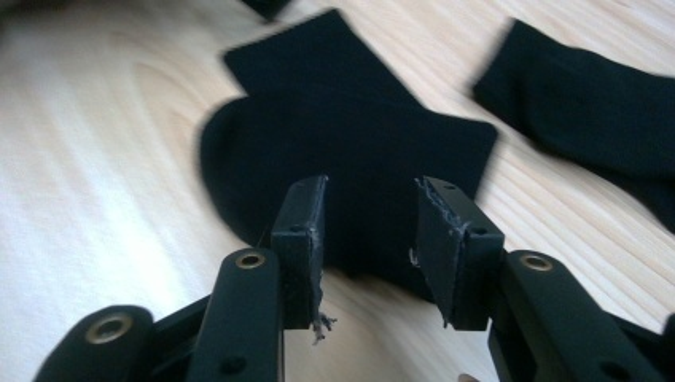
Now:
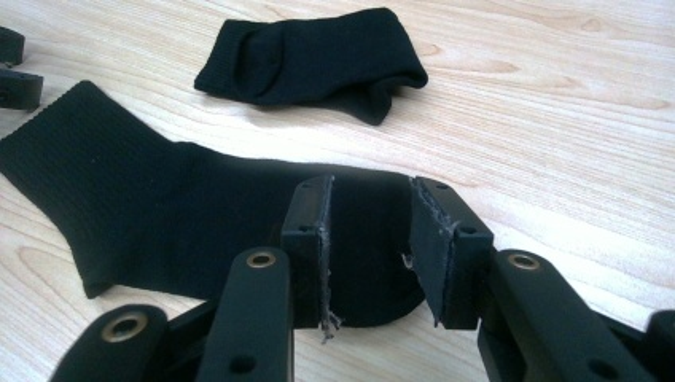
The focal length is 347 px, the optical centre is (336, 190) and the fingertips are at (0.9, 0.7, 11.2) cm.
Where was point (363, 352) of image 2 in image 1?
out of view
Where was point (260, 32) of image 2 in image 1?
[559, 53]
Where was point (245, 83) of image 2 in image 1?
[527, 106]
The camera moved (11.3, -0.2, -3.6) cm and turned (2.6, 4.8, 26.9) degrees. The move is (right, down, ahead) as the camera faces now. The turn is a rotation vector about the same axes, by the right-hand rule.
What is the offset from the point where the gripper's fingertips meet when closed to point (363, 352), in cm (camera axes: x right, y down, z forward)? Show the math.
Match in image 1: out of view, so can't triangulate
Depth by eye ≈ 14.6 cm
Right of the camera = (x - centre x) × depth / focal length = (363 - 336) × 14.6 / 347 = 1.1 cm
Down from the camera = (y - centre y) × depth / focal length = (352 - 190) × 14.6 / 347 = 6.8 cm
From the fingertips = (right, down, depth) - fingertips = (1.1, 6.8, 14.6) - (0.9, 0.7, 11.2) = (0.2, 6.1, 3.4) cm
Would closing now pinch that exact spot? no
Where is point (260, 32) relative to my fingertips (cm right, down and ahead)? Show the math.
Match in image 1: (559, 53)
Lens distortion: small
Corrected for the turn = (559, 53) rotated by (-2.6, -4.8, -26.9) degrees = (441, 1)
Disparity in x = 441 - 260 = 181 px
Pixels from centre = 441 - 336 = 105 px
Depth = (focal length × move right - pixels from centre × move ahead) / disparity = (347 × 11.3 - 105 × (-3.6)) / 181 = (3921.1 - (-378)) / 181 = 4299.1 / 181 = 23.8 cm
Right of the camera = (x - centre x) × depth / focal length = (260 - 336) × 23.8 / 347 = -5.2 cm
Down from the camera = (y - centre y) × depth / focal length = (32 - 190) × 23.8 / 347 = -10.8 cm
From the fingertips = (right, down, depth) - fingertips = (-5.2, -10.8, 23.8) - (0.9, 0.7, 11.2) = (-6.1, -11.5, 12.6) cm
Would closing now pinch that exact spot? no
